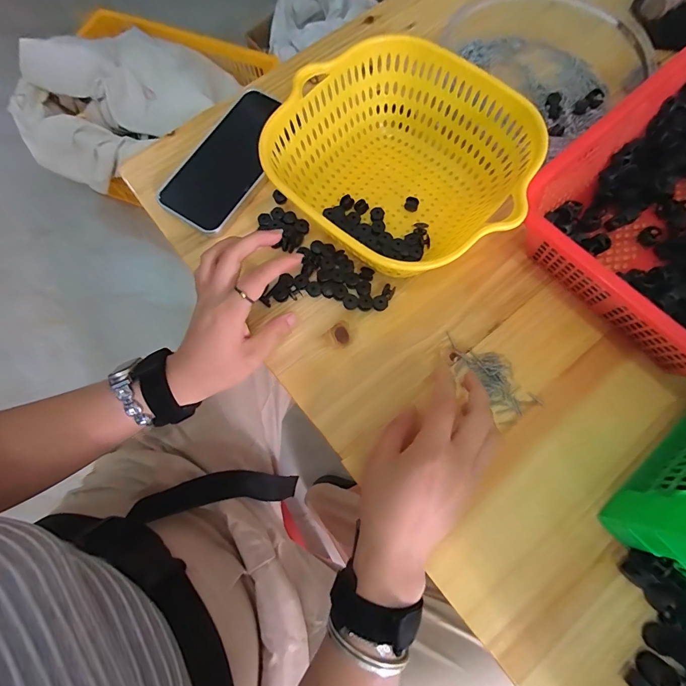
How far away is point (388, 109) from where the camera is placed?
39.5cm

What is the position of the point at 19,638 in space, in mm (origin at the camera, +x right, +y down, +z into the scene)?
(-161, 148, 188)

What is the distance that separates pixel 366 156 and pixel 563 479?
1.180 ft

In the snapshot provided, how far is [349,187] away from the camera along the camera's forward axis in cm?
39.4

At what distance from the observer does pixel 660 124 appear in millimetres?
381

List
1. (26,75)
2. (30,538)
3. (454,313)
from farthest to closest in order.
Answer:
(26,75)
(454,313)
(30,538)

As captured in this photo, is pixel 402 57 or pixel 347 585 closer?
pixel 347 585

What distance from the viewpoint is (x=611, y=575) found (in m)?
0.287

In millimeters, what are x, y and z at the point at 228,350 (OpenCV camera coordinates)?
(-92, 6, 306)

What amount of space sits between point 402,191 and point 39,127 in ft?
4.150

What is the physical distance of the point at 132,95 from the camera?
3.628 feet

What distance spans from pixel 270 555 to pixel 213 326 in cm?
24.6

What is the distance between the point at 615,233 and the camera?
0.374 m

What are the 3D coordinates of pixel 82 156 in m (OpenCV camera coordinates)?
(-0.744, -0.534, 1.081)

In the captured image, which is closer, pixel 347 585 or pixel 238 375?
pixel 347 585

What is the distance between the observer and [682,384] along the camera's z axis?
0.327 m

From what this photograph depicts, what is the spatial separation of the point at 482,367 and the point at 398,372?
0.072 m

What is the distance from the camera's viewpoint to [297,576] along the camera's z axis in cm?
46.9

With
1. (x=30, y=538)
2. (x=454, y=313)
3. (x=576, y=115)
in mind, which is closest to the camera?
(x=30, y=538)

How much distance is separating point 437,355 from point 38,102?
140.6cm

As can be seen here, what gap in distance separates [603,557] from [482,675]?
27.8 centimetres

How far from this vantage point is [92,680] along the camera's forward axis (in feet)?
0.670
